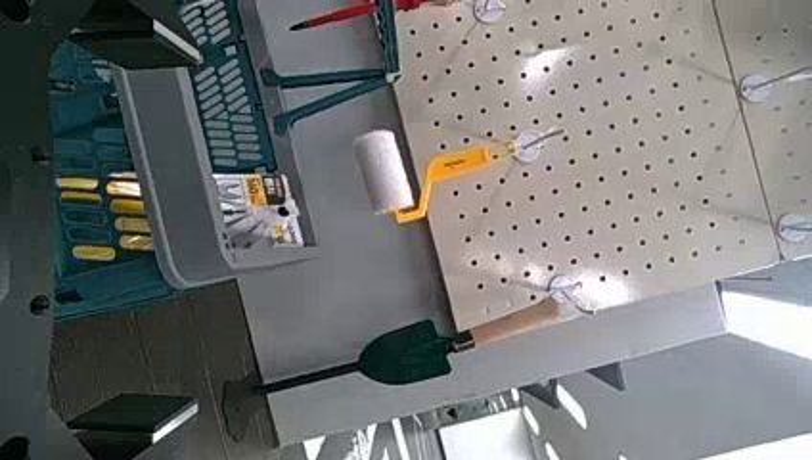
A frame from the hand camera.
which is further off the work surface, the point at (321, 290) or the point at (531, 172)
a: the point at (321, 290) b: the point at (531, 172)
b
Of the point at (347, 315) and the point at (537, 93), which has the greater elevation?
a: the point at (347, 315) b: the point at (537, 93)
b
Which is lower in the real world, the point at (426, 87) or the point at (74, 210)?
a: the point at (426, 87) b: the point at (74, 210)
a
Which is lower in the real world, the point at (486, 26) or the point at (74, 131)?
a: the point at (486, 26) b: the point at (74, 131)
a
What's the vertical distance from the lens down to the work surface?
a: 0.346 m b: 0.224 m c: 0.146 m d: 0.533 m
d
